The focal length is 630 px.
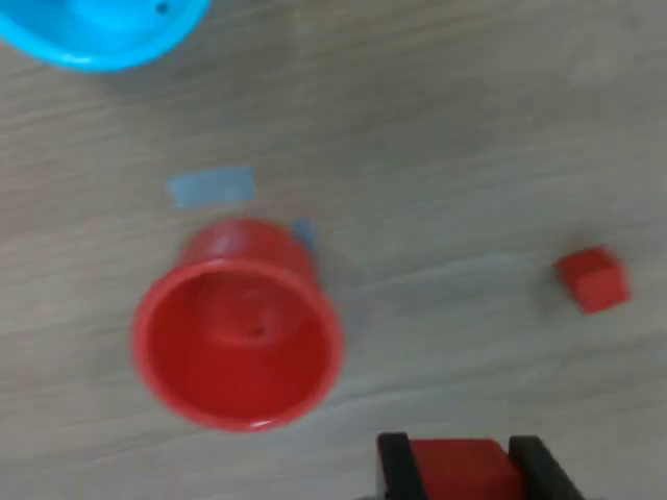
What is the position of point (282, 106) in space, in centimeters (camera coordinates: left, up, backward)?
(2.5, 7.3, -32.0)

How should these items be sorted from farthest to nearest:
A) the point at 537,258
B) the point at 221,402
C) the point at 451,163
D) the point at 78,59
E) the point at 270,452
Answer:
1. the point at 270,452
2. the point at 537,258
3. the point at 451,163
4. the point at 221,402
5. the point at 78,59

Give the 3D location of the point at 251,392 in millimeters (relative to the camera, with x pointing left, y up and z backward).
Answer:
(41, -72, -326)

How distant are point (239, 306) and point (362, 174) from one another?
3.98 inches

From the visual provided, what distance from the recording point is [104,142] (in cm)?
32.3

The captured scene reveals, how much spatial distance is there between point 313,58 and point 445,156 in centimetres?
8.5

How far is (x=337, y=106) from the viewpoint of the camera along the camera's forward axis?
322 mm

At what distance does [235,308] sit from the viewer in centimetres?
35.7

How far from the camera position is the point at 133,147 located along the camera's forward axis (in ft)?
1.065

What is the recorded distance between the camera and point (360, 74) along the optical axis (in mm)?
316

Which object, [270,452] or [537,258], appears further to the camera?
[270,452]

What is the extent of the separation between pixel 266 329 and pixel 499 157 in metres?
0.159

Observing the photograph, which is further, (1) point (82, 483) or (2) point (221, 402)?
(1) point (82, 483)

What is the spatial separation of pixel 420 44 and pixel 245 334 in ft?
0.597

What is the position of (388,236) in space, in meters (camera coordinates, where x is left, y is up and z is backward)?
(-0.031, 0.008, -0.352)

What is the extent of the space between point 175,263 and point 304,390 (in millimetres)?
104

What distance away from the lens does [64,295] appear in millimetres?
356

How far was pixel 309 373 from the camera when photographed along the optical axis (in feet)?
1.029

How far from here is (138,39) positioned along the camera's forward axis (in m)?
0.290

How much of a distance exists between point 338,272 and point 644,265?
0.574 ft

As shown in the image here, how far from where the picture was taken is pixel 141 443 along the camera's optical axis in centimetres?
40.1

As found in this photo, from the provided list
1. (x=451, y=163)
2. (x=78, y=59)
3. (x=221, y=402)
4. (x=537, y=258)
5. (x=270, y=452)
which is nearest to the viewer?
(x=78, y=59)

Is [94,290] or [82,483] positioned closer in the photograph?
[94,290]
